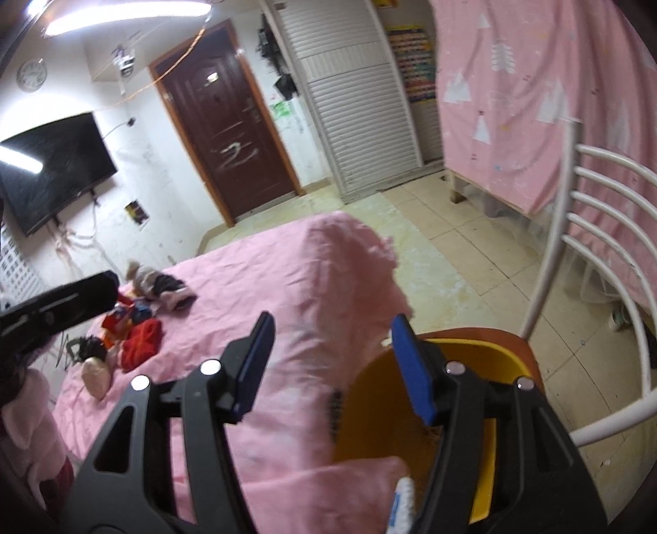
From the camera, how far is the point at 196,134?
2022mm

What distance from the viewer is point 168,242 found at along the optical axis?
1818mm

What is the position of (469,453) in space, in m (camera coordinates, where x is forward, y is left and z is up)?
(0.042, -0.034, -0.048)

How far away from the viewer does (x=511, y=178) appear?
0.941m

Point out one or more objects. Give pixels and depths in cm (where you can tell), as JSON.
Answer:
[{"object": "yellow bin", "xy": [488, 370], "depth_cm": 24.8}, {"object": "red chair seat", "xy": [527, 351], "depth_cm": 38.5}, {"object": "wall television", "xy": [53, 164]}, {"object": "brown door", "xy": [229, 139], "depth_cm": 214.4}, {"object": "white shutter cabinet", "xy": [353, 94], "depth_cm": 157.6}, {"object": "tiled floor", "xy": [444, 230], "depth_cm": 141.8}]

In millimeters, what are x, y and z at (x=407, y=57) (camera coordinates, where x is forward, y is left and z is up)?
(1474, -594, 1607)

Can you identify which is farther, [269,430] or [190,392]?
[269,430]

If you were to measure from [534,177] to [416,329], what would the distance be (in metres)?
0.862

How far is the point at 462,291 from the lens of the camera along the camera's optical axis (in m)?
1.056

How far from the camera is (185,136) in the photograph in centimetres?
194.7

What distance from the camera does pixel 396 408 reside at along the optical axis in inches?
13.94

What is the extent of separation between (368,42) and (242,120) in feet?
4.497

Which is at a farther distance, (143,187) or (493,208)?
(143,187)

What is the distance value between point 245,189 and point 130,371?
250.0 centimetres

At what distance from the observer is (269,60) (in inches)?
68.50

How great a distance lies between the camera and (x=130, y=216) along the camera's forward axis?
1394 millimetres

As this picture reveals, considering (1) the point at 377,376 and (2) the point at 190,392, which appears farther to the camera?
(1) the point at 377,376

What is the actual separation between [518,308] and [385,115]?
5.313 feet
